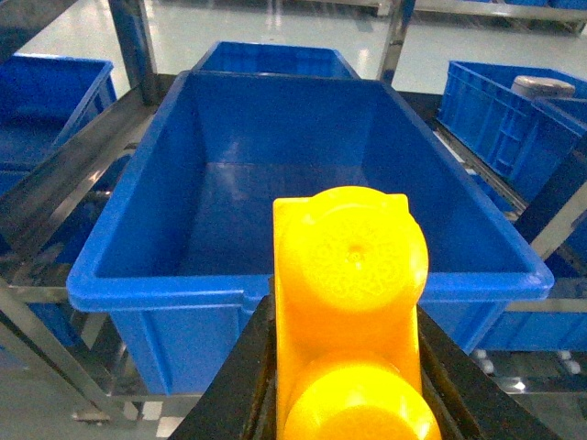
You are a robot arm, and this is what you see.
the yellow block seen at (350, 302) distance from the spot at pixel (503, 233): 12.1 inches.
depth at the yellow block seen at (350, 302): 2.6 inches.
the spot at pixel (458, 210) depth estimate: 15.3 inches.
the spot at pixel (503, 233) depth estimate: 12.7 inches.
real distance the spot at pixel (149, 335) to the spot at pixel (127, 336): 1.0 inches.
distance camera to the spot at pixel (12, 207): 20.0 inches.
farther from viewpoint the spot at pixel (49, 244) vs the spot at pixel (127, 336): The spot at pixel (49, 244).
